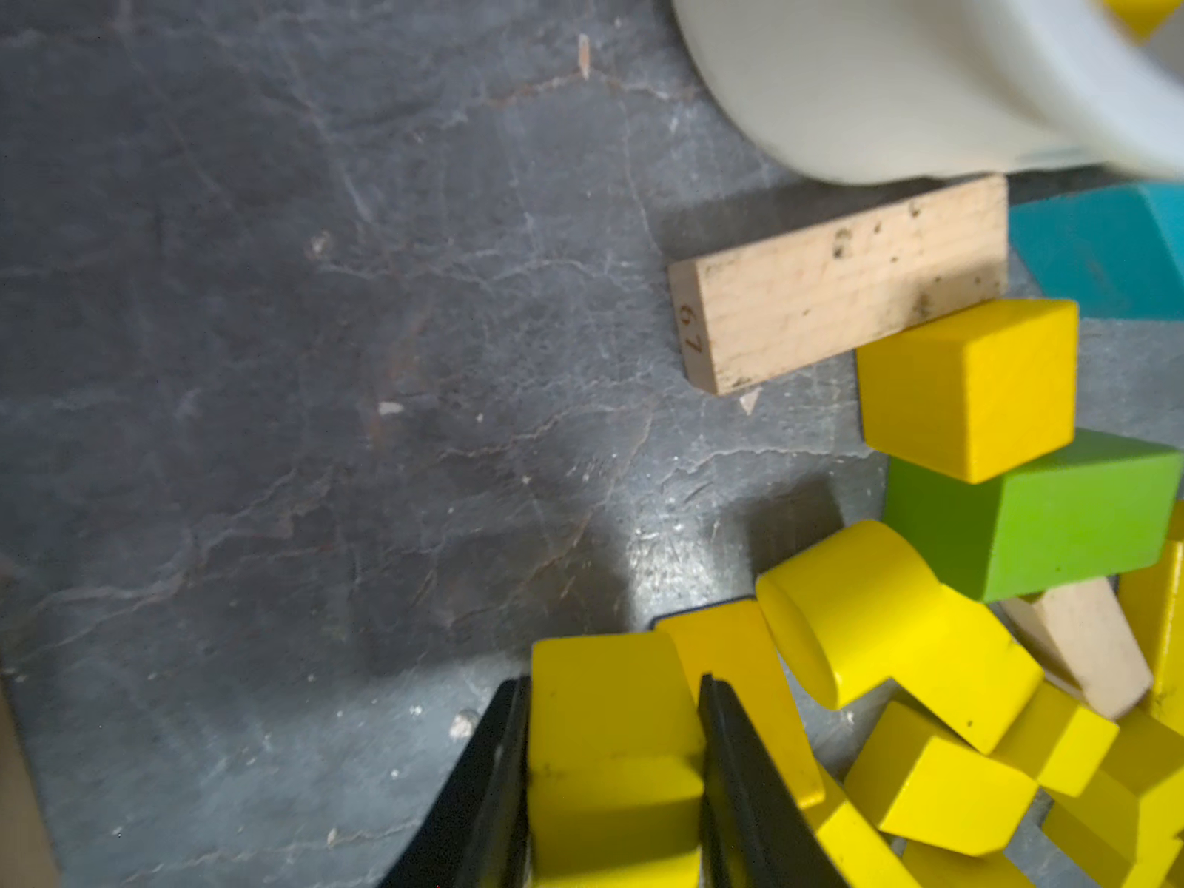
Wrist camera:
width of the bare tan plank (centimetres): 2.4
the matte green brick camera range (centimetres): 10.6
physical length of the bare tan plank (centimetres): 7.6
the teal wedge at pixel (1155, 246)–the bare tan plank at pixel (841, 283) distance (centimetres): 7.0
